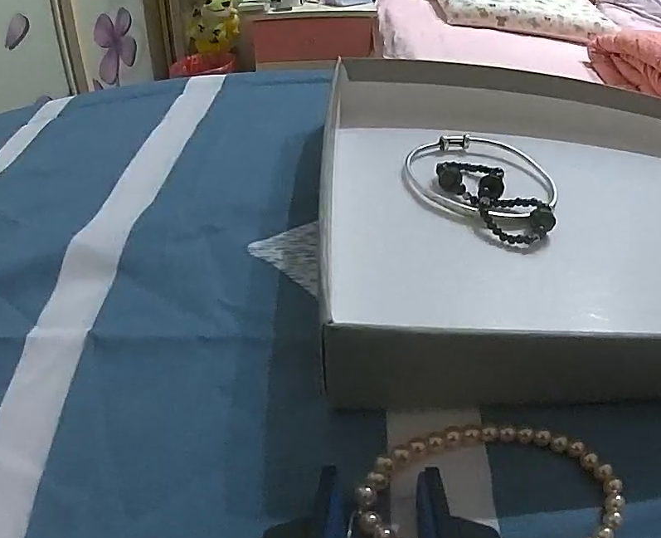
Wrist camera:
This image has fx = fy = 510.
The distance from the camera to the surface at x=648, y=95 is 26 cm.
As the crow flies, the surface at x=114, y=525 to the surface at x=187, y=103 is 27 cm.
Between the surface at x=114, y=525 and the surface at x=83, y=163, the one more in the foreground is the surface at x=114, y=525.
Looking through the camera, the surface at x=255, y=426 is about 13 cm away.
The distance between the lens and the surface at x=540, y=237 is 19 cm.
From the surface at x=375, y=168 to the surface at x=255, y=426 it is 14 cm.
